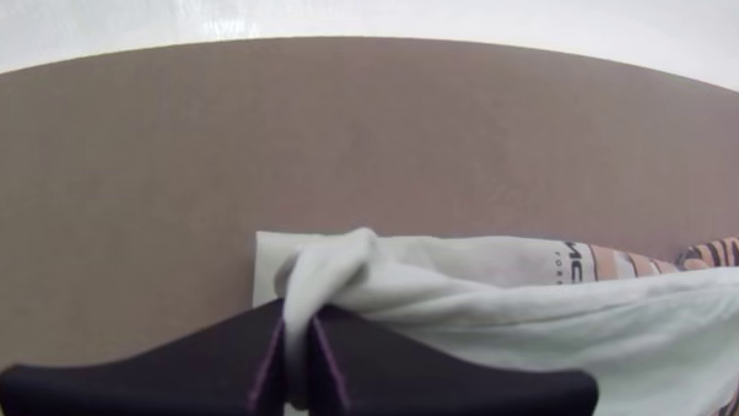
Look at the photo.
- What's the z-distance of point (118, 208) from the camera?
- Point (118, 208) sits about 17 centimetres away.
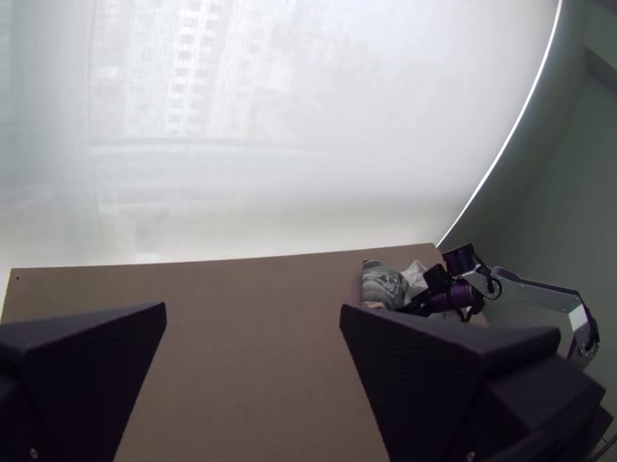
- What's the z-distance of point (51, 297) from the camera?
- Point (51, 297) sits about 38 centimetres away.
